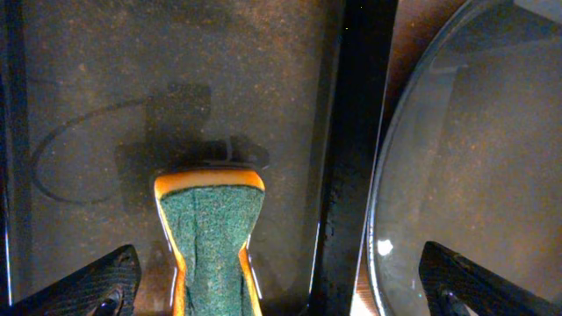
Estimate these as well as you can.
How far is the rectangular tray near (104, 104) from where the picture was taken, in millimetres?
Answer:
About 143 mm
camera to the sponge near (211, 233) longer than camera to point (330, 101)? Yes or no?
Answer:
No
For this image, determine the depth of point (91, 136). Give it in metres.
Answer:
About 0.144 m
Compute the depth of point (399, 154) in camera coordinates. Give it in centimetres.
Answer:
About 20.7 cm
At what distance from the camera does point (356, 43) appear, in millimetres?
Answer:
About 162 mm
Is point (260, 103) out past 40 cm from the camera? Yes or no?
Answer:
No
